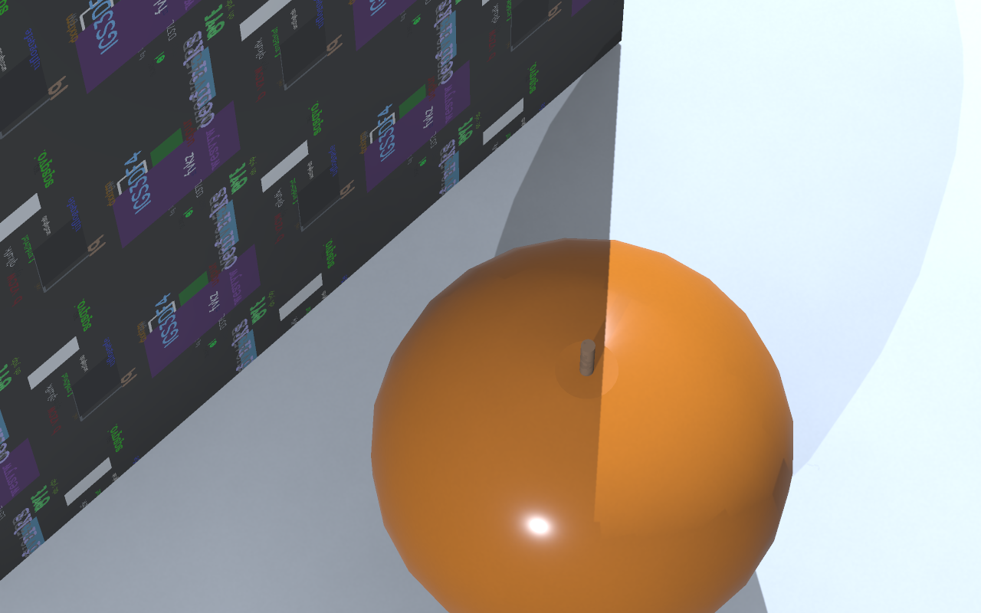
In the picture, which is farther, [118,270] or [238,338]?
[238,338]

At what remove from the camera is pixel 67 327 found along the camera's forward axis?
1.940ft

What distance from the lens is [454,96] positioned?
0.652 metres

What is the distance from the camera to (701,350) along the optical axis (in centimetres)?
59.7

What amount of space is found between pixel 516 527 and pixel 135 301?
81 mm

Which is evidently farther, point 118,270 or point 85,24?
point 118,270

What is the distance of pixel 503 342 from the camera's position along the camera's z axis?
1.952 feet

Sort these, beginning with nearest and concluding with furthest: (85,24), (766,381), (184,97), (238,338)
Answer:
1. (85,24)
2. (184,97)
3. (766,381)
4. (238,338)

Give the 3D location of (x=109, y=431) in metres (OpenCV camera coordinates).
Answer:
(-0.072, 0.024, 0.638)

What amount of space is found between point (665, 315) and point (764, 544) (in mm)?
47

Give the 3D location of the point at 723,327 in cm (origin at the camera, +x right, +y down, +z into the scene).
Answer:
(4.2, 0.4, 60.4)

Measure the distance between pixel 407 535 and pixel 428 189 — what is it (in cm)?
9.5

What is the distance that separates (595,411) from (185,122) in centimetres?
8.7

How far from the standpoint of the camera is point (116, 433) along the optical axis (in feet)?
2.105

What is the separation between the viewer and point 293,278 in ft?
2.149

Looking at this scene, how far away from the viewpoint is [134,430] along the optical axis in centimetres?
64.8

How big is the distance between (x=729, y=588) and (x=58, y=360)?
0.418 ft

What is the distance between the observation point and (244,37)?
0.563 m

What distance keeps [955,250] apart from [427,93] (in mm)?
117

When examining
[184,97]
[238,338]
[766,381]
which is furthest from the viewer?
[238,338]

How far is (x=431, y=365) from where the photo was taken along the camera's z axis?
60.1 cm

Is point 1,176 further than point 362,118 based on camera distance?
No

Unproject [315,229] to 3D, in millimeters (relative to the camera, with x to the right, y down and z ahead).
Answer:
(-34, -15, 646)
